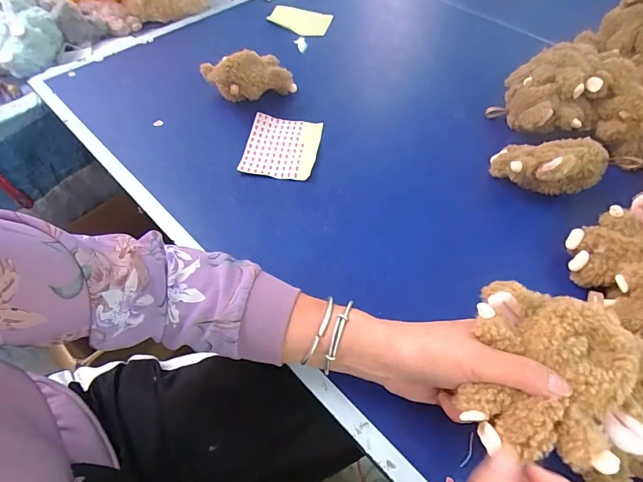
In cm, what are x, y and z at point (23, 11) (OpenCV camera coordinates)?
(-48.1, -36.9, 56.4)

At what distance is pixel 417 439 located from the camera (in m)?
0.312

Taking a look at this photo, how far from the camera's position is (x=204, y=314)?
0.306 metres

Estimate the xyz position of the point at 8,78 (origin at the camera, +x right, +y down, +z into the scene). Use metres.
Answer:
(-0.519, -0.269, 0.579)

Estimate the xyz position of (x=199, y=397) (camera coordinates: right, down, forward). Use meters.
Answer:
(-0.143, 0.182, 0.417)

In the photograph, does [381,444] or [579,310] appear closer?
[579,310]

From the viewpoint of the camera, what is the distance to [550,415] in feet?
0.799

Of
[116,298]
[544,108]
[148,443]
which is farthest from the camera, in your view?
[544,108]

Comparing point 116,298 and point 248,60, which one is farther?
point 248,60

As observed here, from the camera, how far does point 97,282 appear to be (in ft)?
0.870

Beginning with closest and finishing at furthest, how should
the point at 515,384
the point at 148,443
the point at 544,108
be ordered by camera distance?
1. the point at 515,384
2. the point at 148,443
3. the point at 544,108

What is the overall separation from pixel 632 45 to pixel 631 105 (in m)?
0.129

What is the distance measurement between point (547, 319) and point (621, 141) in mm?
364

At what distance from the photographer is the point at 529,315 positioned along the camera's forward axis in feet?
0.932

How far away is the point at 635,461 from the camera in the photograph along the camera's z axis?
0.958ft

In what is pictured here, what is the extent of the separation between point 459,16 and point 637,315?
2.002ft

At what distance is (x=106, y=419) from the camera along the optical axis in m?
0.395

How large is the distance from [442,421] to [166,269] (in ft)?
0.881

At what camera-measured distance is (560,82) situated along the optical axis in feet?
1.645

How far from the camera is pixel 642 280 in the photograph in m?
0.355

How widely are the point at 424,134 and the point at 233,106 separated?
0.284 meters

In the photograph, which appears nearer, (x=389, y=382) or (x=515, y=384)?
(x=515, y=384)

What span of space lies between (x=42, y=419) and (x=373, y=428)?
0.257 m
